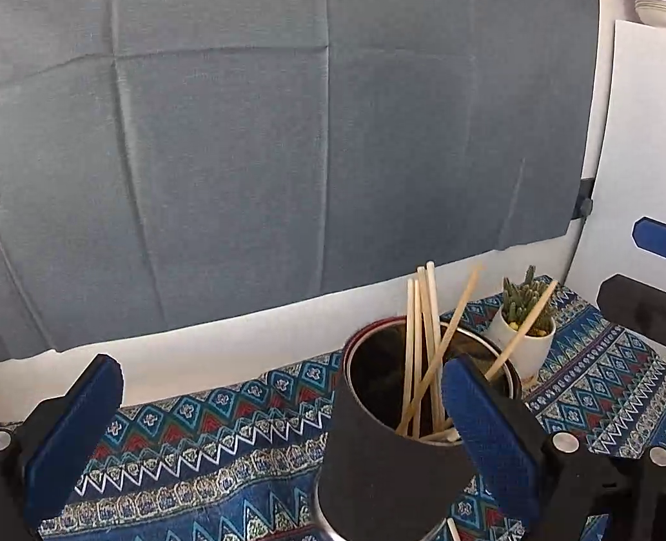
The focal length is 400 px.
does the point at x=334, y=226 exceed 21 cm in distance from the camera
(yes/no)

yes

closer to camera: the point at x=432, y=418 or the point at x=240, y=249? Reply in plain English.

Looks like the point at x=432, y=418.

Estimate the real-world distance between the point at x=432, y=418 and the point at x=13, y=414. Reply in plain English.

Approximately 50.8 cm.

